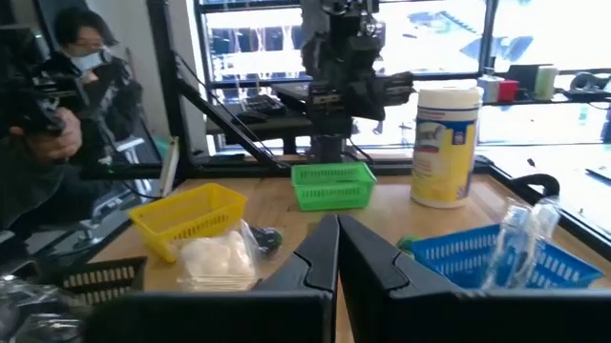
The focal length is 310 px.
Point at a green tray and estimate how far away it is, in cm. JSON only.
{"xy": [334, 185], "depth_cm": 55.5}
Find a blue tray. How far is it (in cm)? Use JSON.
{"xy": [454, 253], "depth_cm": 37.8}
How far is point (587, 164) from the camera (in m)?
2.889
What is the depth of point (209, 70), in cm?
336.8
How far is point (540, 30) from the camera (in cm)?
307.2
